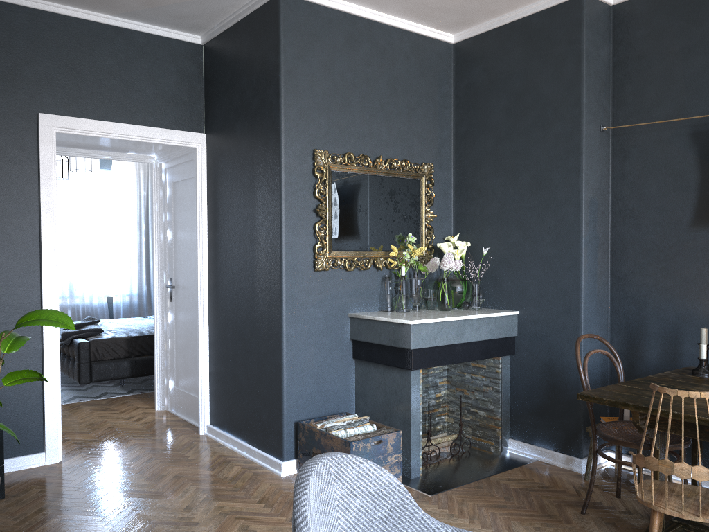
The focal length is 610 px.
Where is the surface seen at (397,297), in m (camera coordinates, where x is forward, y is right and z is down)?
(4.14, 0.29, 0.15)

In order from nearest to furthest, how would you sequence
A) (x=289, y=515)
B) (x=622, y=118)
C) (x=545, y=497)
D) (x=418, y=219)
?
(x=289, y=515)
(x=545, y=497)
(x=622, y=118)
(x=418, y=219)

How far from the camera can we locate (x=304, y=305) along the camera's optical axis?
3873 millimetres

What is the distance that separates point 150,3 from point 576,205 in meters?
3.03

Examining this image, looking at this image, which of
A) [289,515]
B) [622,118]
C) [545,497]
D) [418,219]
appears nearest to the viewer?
[289,515]

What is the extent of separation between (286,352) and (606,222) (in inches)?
87.1

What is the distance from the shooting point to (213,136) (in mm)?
4512

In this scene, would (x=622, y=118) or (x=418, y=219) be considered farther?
(x=418, y=219)

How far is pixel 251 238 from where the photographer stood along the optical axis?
161 inches

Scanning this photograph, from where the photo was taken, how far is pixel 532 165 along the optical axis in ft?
13.4

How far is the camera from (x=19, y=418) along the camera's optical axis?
3.93 metres

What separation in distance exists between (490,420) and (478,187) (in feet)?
5.45

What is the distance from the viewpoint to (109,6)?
4.04m

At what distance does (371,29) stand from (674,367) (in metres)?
2.89

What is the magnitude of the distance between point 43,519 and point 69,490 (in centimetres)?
40

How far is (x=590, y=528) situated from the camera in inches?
120

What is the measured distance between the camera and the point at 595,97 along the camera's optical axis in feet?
12.6

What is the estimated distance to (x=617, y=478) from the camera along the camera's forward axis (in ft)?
11.1

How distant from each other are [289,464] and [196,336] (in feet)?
5.10

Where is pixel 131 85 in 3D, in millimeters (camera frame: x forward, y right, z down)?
(4310, -1568, -1335)

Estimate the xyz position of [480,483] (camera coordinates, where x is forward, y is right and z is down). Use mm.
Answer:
(3637, 749, 1232)

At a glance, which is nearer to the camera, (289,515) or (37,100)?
(289,515)

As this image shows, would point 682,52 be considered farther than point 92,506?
Yes
